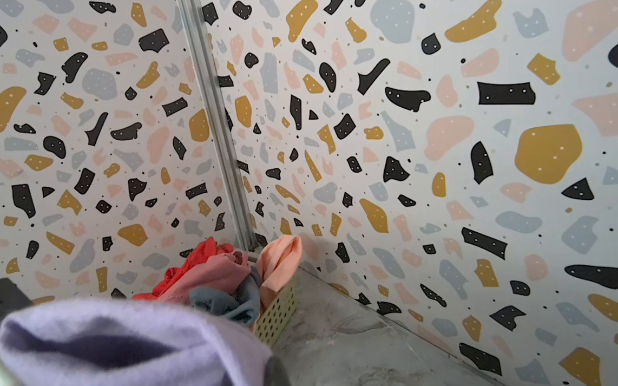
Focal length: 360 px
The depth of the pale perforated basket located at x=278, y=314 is 0.647 metres.
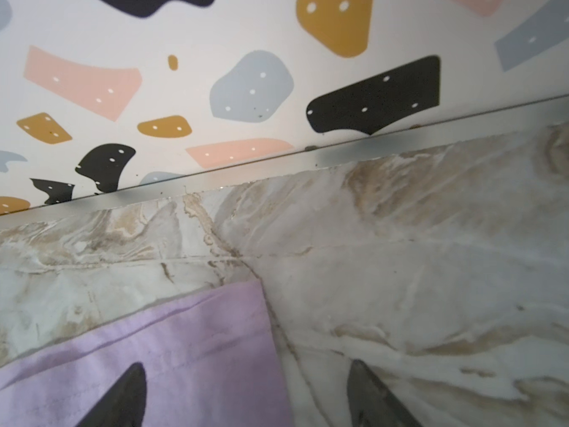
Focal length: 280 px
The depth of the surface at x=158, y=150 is 0.152 metres.
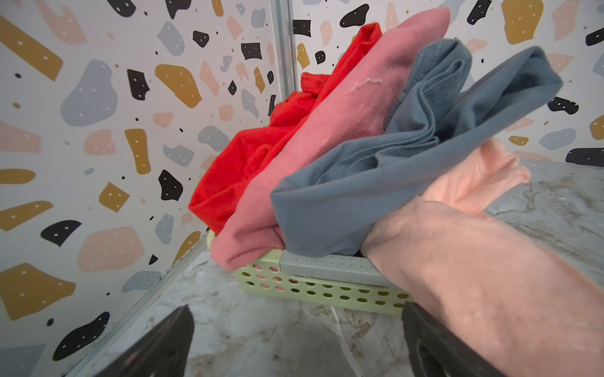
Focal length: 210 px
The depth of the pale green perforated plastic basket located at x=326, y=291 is 0.180 metres.
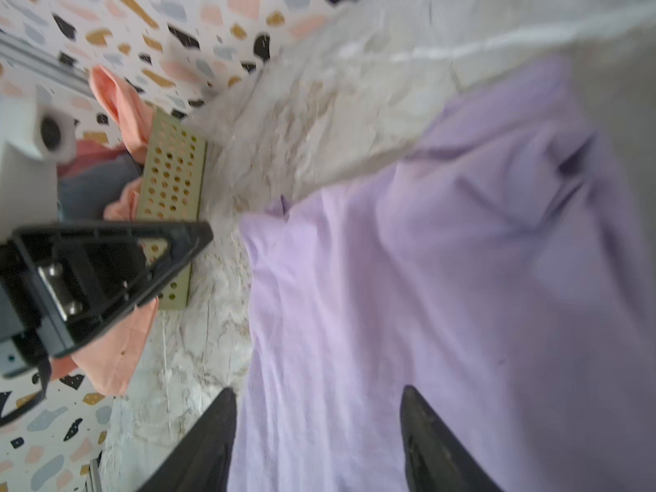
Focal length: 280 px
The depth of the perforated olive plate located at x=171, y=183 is 0.395 metres.
